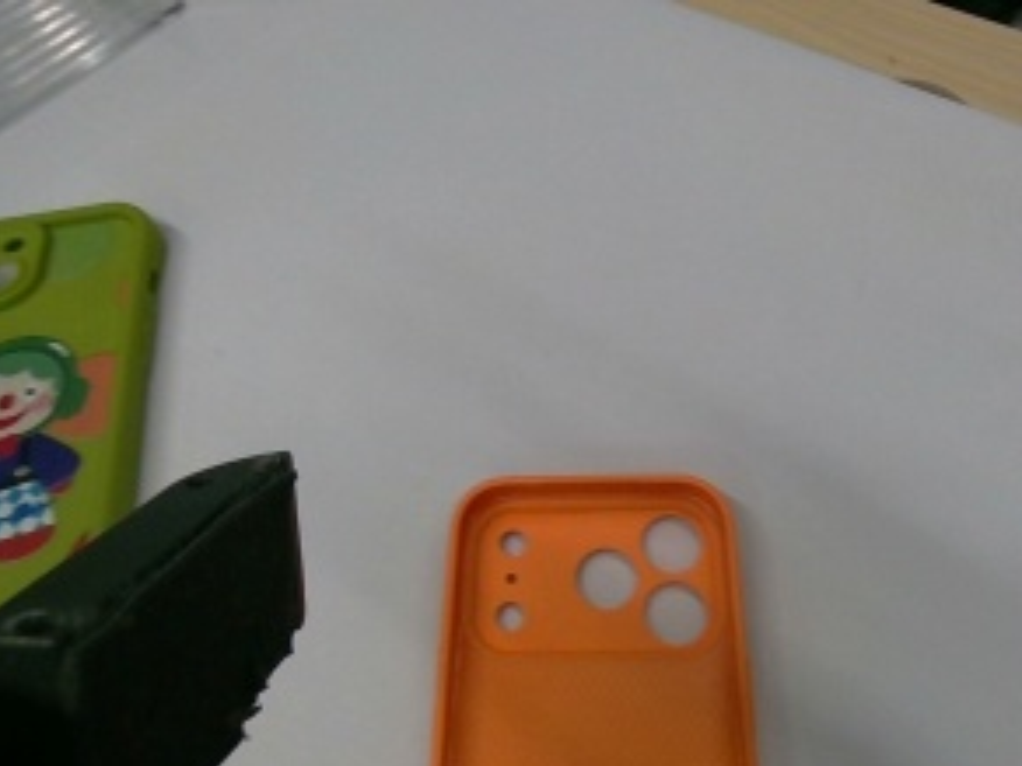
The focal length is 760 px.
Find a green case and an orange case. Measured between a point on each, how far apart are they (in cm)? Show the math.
Green case: pixel (1, 442), depth ≈ 21.8 cm
Orange case: pixel (593, 687), depth ≈ 18.9 cm
Offset across the image ≈ 18.1 cm
Depth offset = 21.8 - 18.9 = 2.9 cm
Distance = √(offset across the image² + depth offset²) = √(18.1² + 2.9²) = 18.3 cm
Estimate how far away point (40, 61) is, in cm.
32.4
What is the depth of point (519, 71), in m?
0.31
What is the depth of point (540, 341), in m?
0.24
